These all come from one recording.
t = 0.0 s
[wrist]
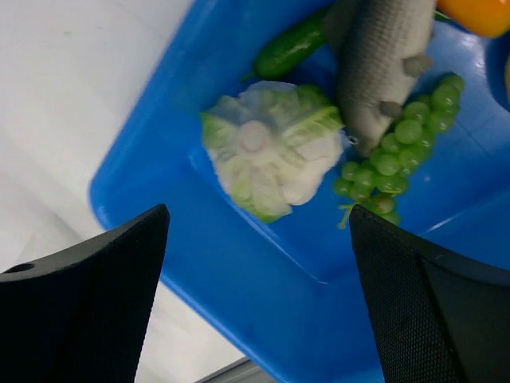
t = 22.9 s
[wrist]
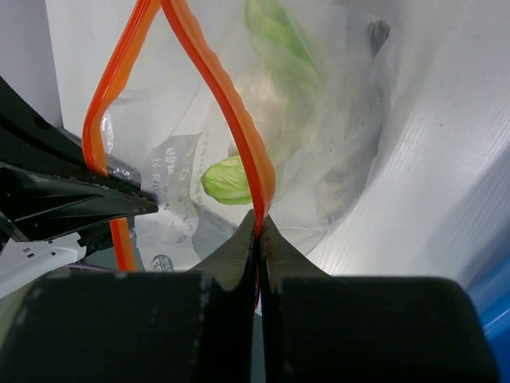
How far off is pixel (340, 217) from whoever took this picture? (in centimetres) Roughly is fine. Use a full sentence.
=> The distance between the camera and pixel (340, 217) comes out to 38cm.
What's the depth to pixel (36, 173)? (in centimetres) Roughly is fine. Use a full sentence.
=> The estimated depth of pixel (36, 173) from the camera is 17cm.
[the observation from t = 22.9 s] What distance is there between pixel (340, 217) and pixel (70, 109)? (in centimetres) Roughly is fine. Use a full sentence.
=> Going straight from pixel (340, 217) to pixel (70, 109) covers 57cm.
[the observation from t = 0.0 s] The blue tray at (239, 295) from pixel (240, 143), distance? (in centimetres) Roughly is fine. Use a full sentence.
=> In the real scene, the blue tray at (239, 295) and pixel (240, 143) are separated by 17cm, point to point.
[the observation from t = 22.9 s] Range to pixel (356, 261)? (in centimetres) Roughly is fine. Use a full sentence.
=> Pixel (356, 261) lies at roughly 41cm from the camera.
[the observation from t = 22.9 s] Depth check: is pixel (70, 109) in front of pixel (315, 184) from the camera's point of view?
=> No
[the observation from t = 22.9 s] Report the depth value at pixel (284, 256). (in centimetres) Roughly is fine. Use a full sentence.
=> The depth of pixel (284, 256) is 10cm.
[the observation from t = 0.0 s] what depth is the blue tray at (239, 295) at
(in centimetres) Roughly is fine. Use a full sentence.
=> Along the camera's viewing axis, the blue tray at (239, 295) is 33cm out.
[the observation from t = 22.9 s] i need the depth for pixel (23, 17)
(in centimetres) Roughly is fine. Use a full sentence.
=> Pixel (23, 17) appears at a camera distance of 59cm.
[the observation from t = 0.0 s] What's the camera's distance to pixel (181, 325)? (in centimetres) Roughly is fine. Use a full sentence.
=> Pixel (181, 325) sits 54cm from the camera.
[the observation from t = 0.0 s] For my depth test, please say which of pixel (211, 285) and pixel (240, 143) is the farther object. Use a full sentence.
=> Measured from the camera, the farther of pixel (211, 285) and pixel (240, 143) is pixel (211, 285).
